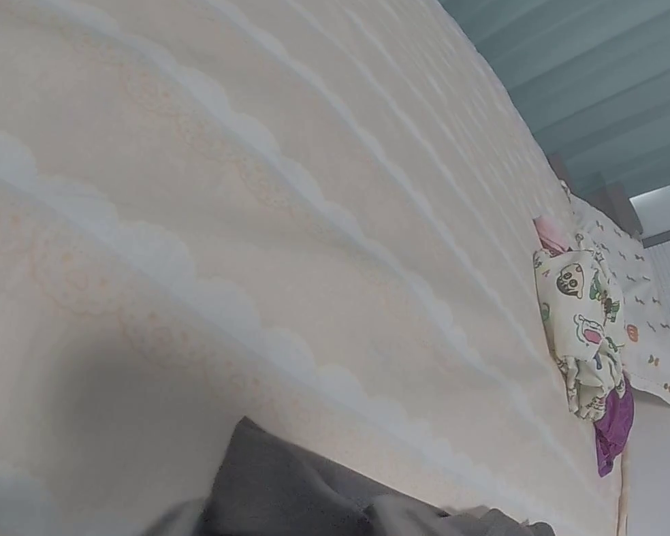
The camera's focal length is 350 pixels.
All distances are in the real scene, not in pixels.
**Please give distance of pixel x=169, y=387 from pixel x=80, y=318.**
31 millimeters

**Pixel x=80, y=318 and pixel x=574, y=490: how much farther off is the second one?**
292 millimeters

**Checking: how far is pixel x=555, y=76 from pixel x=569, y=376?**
1337 millimeters

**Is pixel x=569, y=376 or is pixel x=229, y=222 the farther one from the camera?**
Pixel x=569, y=376

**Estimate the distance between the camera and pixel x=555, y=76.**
1226 millimeters

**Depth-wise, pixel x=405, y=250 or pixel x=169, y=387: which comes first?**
Pixel x=169, y=387

